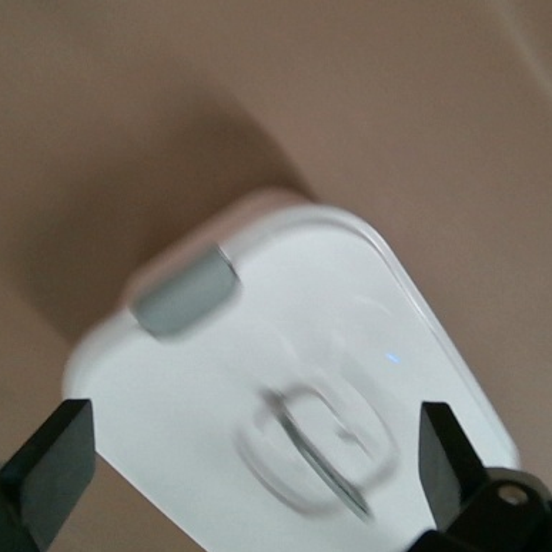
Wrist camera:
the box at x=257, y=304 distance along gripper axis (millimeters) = 183
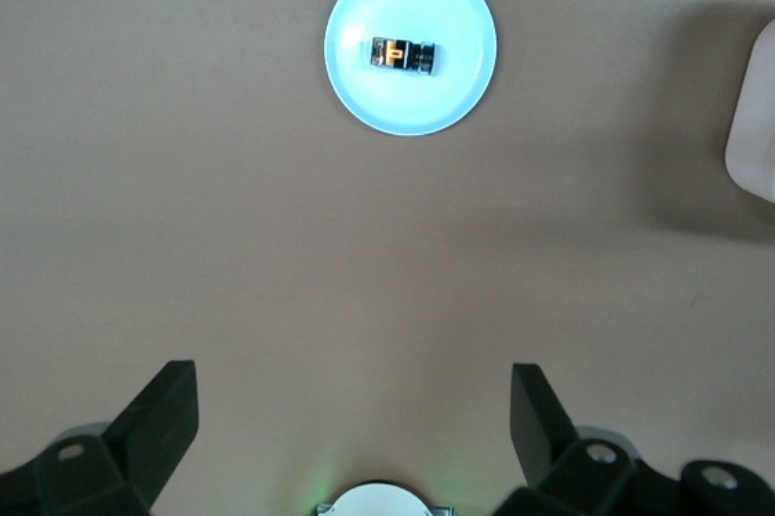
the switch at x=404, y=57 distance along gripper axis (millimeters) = 410
